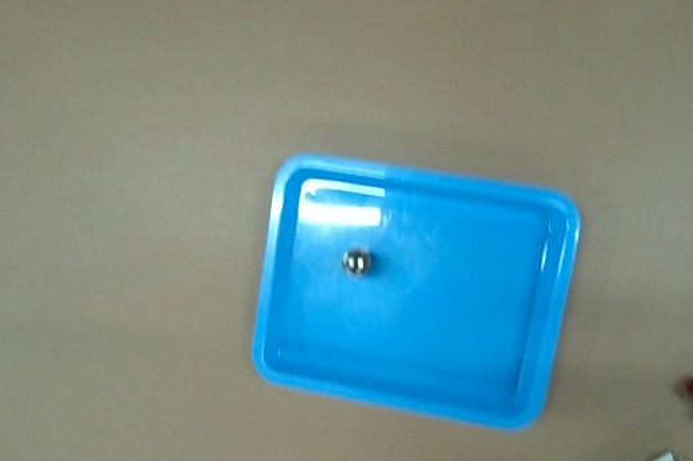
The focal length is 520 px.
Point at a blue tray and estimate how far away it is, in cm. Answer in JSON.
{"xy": [446, 328], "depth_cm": 60.4}
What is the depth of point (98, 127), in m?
0.628
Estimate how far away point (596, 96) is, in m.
0.562
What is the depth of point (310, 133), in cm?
60.1
